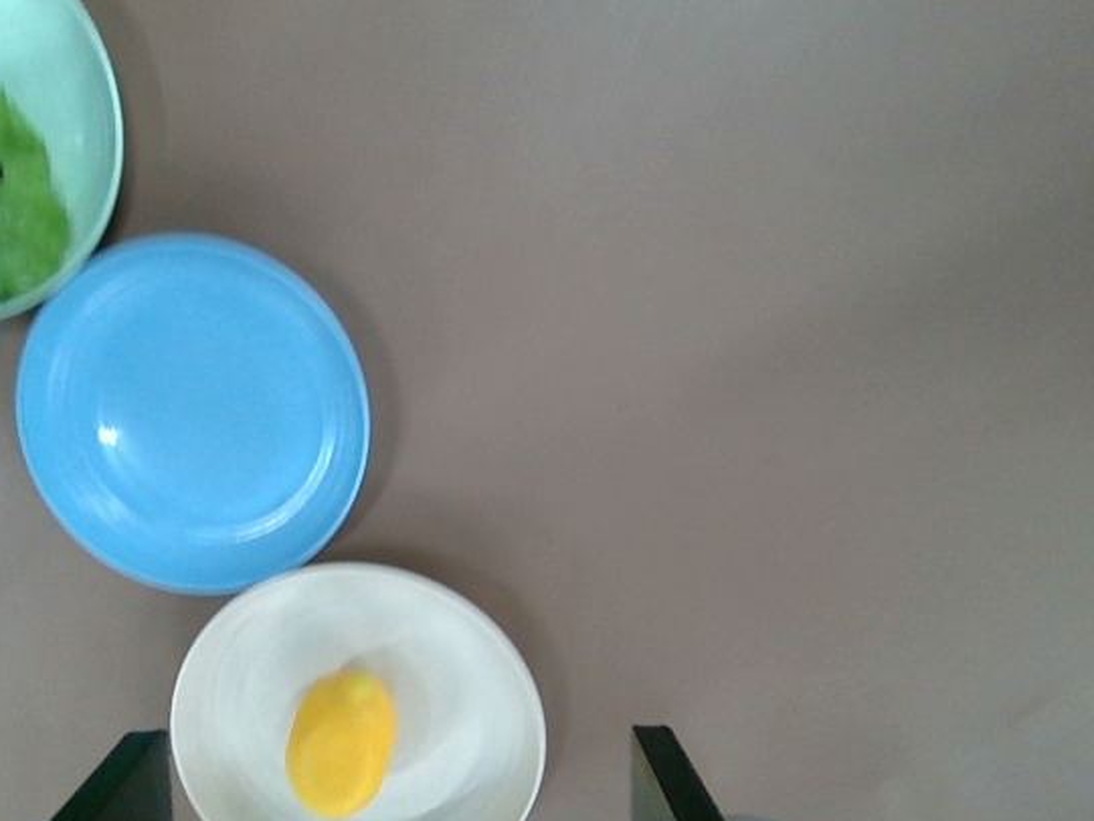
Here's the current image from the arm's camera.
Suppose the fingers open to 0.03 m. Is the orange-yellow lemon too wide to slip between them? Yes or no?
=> Yes
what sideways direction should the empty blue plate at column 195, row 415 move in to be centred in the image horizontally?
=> Right
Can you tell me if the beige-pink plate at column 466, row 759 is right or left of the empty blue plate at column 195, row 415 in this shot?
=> Right
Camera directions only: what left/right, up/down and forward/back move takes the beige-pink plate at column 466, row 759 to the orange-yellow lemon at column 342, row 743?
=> Left by 0.068 m, up by 0.031 m and back by 0.057 m
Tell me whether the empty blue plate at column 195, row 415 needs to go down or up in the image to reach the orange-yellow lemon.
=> Down
